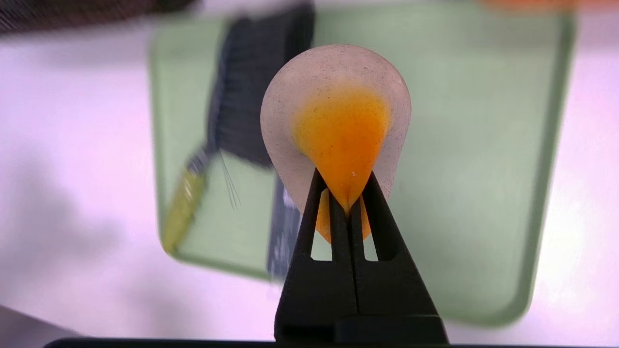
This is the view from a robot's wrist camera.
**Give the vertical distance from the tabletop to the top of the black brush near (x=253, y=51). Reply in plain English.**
The top of the black brush near (x=253, y=51) is 2.2 inches above the tabletop.

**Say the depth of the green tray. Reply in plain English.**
From the lens, the green tray is about 10.4 inches away.

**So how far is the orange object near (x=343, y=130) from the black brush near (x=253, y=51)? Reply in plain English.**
A string stretched from the orange object near (x=343, y=130) to the black brush near (x=253, y=51) would measure 7.4 inches.

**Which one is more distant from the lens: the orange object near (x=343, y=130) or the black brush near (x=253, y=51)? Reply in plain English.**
When the orange object near (x=343, y=130) and the black brush near (x=253, y=51) are compared by camera distance, the farther is the black brush.

